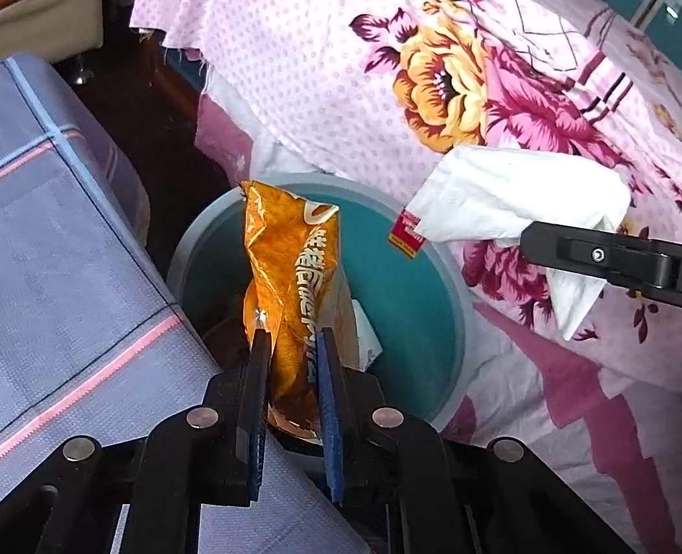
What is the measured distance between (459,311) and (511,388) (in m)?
0.143

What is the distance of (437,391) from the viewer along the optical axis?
301 millimetres

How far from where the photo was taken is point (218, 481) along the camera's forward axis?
0.066 meters

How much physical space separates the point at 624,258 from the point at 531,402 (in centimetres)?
27.9

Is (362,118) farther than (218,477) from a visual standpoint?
Yes

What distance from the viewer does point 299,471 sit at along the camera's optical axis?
17.2 cm

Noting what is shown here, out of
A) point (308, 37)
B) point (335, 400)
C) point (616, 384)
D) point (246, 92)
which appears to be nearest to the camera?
point (335, 400)

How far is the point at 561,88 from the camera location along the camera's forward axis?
302 mm

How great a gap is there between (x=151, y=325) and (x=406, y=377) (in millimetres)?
272

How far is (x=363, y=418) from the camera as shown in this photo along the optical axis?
0.082 meters

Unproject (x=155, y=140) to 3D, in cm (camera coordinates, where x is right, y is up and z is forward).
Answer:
(-45.4, 33.5, 86.5)

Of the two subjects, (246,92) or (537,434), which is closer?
(537,434)

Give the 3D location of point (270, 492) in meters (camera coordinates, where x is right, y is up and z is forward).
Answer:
(-0.029, -0.098, 0.159)

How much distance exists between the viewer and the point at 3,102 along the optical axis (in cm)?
19.6

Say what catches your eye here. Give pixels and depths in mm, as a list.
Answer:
- teal trash bin (404,295): 379 mm
- orange snack bag (292,269): 141 mm
- tissue (507,202): 159 mm
- pink floral cover (430,30): 282 mm

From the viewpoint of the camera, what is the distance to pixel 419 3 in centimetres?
29.1

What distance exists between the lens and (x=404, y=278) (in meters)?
0.371

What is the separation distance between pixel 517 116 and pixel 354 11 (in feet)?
0.541
